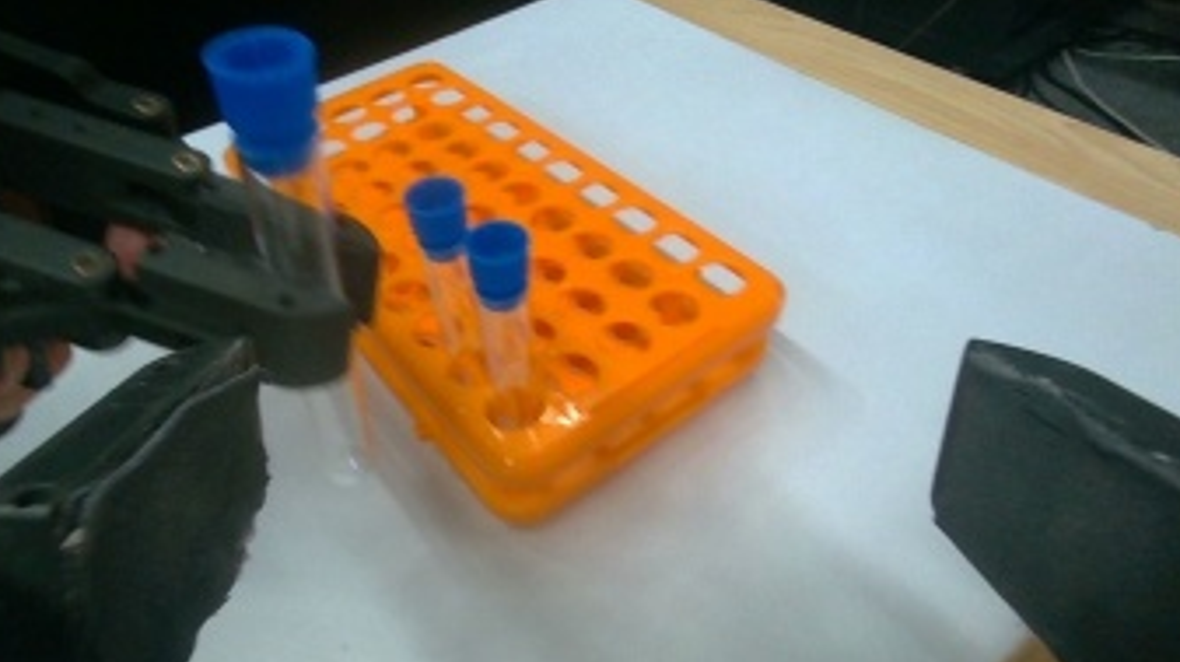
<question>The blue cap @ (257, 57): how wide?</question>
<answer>Around 14 millimetres.</answer>
